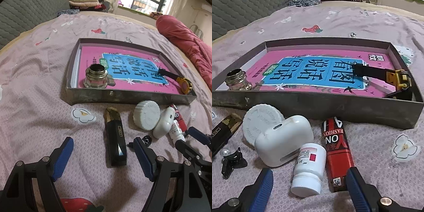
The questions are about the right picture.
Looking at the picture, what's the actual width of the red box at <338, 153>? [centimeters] 2.3 cm
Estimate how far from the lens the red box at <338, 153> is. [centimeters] 14.6 cm
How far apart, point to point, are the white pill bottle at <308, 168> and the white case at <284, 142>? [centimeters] 3.3 cm
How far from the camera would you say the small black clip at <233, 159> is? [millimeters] 151 mm
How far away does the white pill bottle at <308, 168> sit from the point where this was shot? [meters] 0.131 m
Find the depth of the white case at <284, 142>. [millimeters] 144 mm
